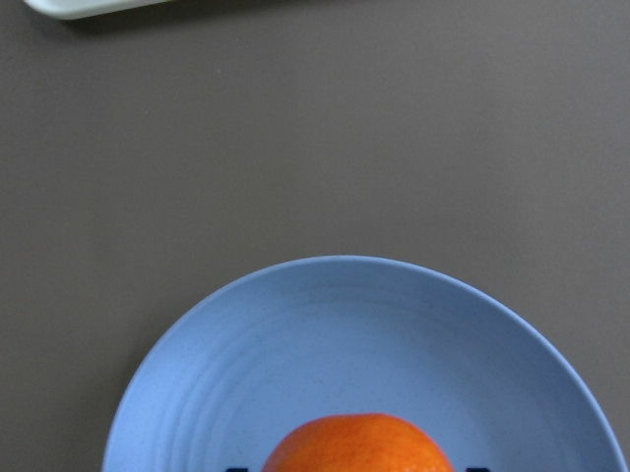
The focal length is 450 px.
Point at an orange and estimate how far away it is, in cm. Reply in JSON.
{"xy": [358, 444], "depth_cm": 15.8}
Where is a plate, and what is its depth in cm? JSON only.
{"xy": [335, 333], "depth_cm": 22.0}
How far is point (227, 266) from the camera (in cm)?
23.5
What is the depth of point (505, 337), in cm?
19.6
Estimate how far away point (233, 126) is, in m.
0.239
